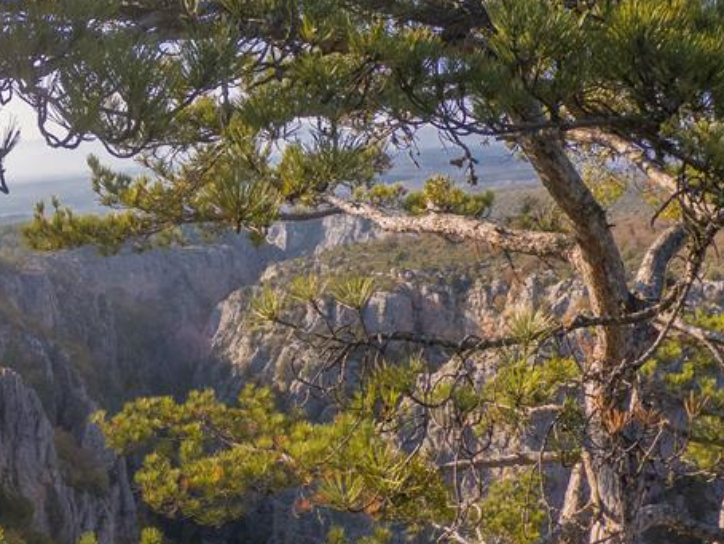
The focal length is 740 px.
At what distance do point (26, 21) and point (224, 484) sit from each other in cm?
376

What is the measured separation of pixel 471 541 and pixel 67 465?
38.6 m

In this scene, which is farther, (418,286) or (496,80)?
(418,286)

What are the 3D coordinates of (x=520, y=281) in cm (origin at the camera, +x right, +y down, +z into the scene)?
(108, 9, 551)

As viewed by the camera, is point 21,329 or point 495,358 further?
point 21,329

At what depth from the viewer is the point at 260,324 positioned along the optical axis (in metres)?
4.43

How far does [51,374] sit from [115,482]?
9591mm

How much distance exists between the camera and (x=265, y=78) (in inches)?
125

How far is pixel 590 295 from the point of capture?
511 cm

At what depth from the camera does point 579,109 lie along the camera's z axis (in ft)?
11.2

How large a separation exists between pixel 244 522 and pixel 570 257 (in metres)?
45.7

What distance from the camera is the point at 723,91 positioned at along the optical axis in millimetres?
3125

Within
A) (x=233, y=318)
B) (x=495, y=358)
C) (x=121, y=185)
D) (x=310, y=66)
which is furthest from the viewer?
(x=233, y=318)

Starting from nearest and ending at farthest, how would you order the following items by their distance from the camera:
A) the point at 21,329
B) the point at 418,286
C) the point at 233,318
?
the point at 418,286
the point at 21,329
the point at 233,318

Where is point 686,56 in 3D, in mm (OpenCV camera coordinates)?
(1142, -762, 3019)

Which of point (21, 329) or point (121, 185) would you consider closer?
point (121, 185)

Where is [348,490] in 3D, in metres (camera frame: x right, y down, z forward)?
(-0.09, 1.20, 3.99)

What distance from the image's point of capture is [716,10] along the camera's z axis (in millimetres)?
3860

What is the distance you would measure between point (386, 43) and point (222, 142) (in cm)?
76

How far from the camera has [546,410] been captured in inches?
179

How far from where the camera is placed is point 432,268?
44.0 m

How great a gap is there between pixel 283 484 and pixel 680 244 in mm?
3105

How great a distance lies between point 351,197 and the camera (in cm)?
530
